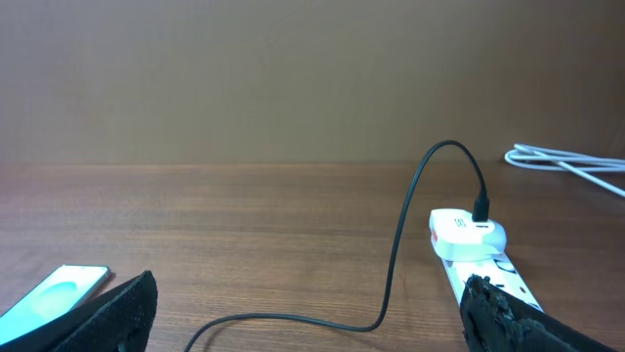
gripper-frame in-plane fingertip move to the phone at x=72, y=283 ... 27 cm to the left, 19 cm down
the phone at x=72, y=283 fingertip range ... 38 cm
